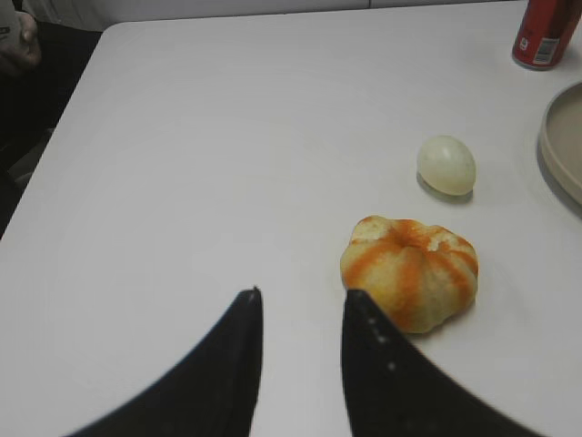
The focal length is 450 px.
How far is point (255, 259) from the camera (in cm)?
37.2
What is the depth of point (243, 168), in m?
0.44
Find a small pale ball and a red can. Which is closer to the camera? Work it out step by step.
Small pale ball: at (446, 164), depth ≈ 37.1 cm
Red can: at (545, 31), depth ≈ 46.7 cm
Comparison: 37.1 < 46.7
Answer: small pale ball
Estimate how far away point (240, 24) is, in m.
0.61
